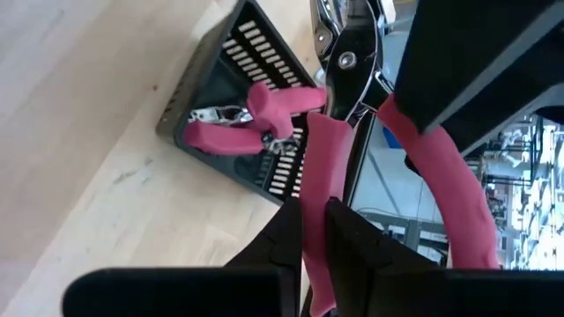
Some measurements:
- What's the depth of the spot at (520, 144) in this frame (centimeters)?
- It's roughly 447.0 cm from the lens.
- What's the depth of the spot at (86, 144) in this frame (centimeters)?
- It's roughly 15.9 cm from the lens.
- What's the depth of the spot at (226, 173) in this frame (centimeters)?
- It's roughly 19.7 cm from the lens.
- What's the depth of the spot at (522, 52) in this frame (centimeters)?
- It's roughly 6.5 cm from the lens.
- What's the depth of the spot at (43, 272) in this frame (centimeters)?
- It's roughly 14.7 cm from the lens.
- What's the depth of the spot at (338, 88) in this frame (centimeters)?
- It's roughly 10.4 cm from the lens.
